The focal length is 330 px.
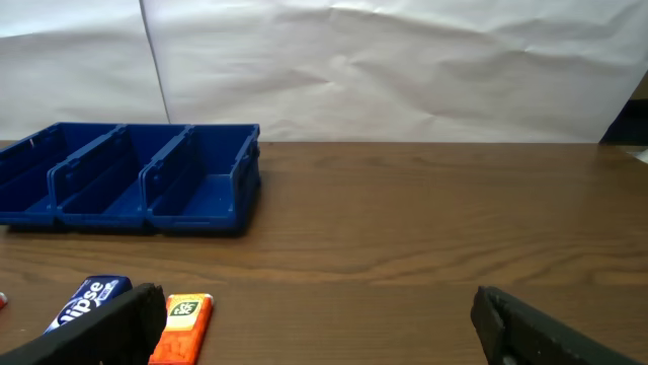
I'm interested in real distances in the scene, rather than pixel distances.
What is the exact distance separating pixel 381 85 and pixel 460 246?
1.183 ft

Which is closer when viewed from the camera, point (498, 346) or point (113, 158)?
point (498, 346)

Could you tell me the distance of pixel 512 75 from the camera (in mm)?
632

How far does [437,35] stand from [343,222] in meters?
0.398

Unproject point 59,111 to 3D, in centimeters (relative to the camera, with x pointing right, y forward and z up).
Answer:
(-49.9, 61.7, 14.1)

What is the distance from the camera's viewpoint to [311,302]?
0.317m

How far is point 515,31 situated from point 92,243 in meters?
0.739

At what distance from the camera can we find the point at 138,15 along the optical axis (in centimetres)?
53.7

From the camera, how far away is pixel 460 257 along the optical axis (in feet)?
1.240

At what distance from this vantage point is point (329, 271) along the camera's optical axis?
1.159ft

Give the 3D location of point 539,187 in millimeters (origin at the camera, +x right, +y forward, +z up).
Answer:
(343, 524, -1)

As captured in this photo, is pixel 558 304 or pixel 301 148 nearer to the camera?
pixel 558 304

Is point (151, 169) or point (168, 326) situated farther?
point (151, 169)

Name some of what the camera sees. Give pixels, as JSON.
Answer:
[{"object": "blue tray", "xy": [133, 207]}]

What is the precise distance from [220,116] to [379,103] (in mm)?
314

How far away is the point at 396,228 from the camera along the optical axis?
16.55 inches

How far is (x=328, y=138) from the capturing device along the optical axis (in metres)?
0.685

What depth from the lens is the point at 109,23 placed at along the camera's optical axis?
1.775 ft
